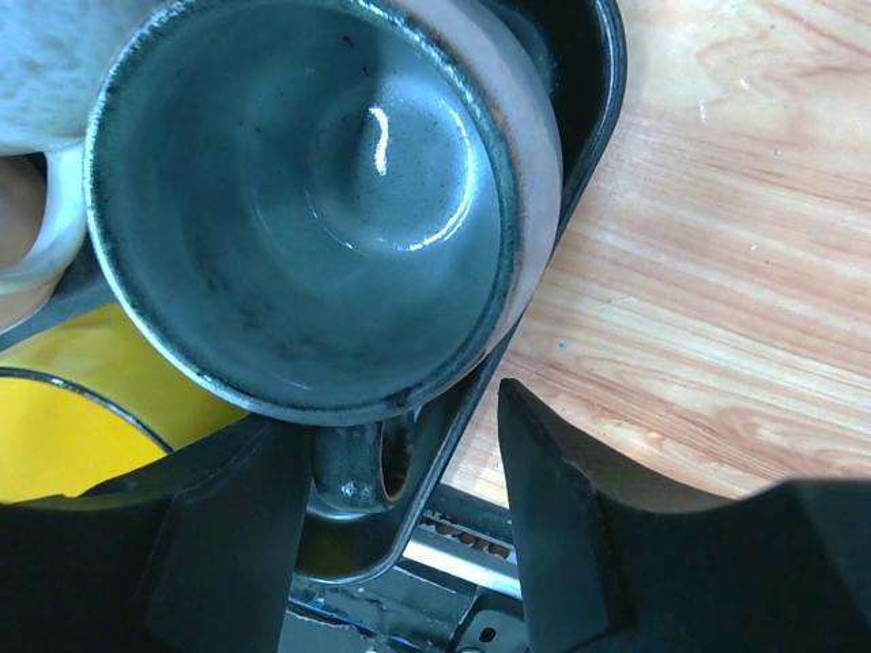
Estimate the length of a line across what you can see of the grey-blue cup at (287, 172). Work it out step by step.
Physical size: about 8.3 cm
Opposite edges: (117, 57), (511, 325)
Size in the image = sqrt((511 - 117)^2 + (325 - 57)^2) = 477 px
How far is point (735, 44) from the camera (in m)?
0.14
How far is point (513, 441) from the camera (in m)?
0.12
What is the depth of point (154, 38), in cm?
9.0
